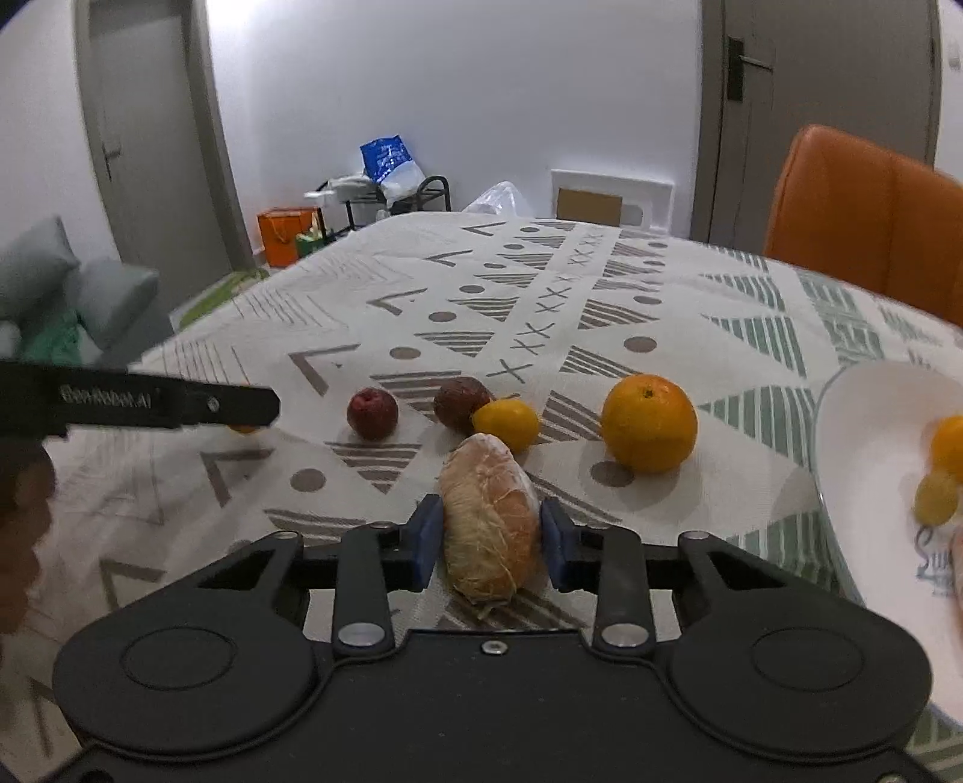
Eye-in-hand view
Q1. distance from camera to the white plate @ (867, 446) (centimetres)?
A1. 16cm

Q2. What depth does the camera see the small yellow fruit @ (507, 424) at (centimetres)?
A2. 19cm

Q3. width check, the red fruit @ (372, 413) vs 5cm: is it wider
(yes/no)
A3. No

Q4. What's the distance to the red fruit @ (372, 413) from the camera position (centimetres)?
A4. 20cm

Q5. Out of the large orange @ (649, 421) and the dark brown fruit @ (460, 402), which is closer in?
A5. The large orange

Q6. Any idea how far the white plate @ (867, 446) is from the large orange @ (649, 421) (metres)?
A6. 0.12m

